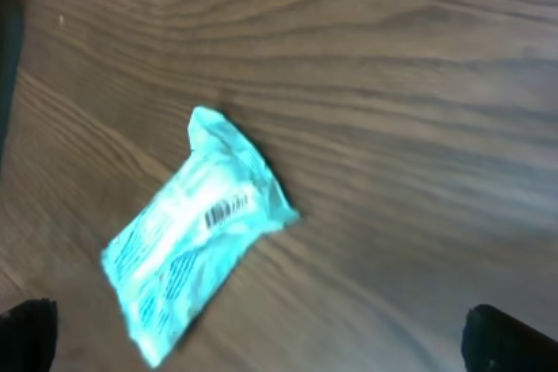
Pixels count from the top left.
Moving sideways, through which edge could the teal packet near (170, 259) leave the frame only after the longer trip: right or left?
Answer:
Right
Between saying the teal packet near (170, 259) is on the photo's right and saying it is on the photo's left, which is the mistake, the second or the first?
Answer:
The first
